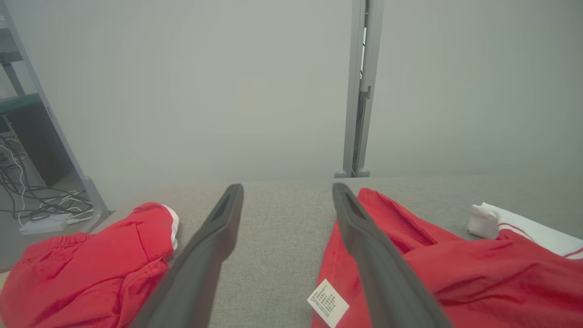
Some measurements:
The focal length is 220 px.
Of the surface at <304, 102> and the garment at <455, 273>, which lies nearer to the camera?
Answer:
the garment at <455, 273>
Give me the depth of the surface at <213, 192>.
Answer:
17.1 in
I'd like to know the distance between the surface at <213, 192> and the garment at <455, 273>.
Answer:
15.0 in
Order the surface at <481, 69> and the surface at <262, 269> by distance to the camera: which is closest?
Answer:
the surface at <262, 269>
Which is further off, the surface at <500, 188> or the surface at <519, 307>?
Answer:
the surface at <500, 188>
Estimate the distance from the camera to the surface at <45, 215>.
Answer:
39.8 in
